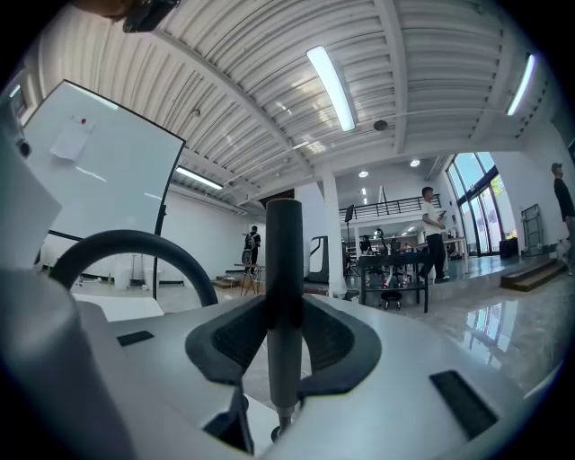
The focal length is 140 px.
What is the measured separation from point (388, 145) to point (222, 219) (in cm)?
519.5

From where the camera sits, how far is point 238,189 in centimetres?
395.4

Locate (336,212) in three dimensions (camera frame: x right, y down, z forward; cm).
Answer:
(95.9, -31.6, 257.4)

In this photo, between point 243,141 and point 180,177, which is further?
point 180,177

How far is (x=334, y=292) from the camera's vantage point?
210.9 centimetres

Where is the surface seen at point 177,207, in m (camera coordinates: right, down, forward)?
(-3.307, -0.617, 3.396)

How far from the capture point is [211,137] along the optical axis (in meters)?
2.045

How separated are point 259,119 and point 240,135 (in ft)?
2.183

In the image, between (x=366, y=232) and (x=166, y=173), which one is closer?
(x=166, y=173)

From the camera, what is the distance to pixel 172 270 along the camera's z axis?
9.904 ft

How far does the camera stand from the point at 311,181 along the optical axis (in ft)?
10.432

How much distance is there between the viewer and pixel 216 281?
12.002 feet

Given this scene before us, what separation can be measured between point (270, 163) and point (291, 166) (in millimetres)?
487

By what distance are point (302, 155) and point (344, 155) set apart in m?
0.916

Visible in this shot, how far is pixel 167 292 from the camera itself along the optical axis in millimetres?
2243

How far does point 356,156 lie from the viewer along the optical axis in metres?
2.485

